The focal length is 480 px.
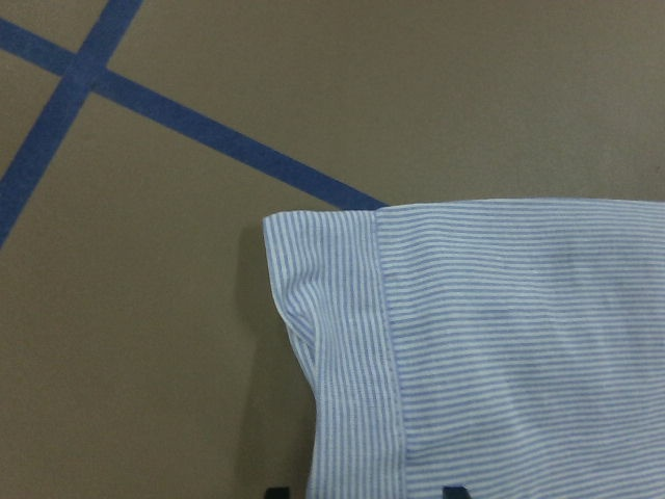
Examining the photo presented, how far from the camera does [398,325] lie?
17.4 cm

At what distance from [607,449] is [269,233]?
6.30 inches

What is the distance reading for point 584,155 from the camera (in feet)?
0.72

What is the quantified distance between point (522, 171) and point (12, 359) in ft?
0.66

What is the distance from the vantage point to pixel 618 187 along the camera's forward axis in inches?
8.71

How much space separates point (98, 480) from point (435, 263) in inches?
5.29

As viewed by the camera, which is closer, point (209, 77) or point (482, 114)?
point (209, 77)

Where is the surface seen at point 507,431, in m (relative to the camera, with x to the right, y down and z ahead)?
(0.065, 0.066, 0.179)

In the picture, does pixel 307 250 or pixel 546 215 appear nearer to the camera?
pixel 307 250

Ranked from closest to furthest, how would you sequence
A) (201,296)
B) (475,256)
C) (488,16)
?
(201,296) < (475,256) < (488,16)

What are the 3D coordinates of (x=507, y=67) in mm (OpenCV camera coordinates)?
(77, -82, 214)

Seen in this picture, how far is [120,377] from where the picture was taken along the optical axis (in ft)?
0.51

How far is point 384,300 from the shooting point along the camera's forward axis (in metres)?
0.17

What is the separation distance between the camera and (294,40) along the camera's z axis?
189mm

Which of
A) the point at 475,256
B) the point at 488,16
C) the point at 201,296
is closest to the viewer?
the point at 201,296

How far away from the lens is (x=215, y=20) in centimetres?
18.2

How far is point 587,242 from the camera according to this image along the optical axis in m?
0.21

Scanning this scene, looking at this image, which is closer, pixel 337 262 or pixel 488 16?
pixel 337 262

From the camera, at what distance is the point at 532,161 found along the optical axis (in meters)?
0.21

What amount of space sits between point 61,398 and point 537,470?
0.552 ft

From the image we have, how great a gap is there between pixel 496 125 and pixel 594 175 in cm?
5.3

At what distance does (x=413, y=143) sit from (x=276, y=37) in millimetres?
67

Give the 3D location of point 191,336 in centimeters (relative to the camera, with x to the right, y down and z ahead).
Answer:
(-4.7, 2.8, 16.2)
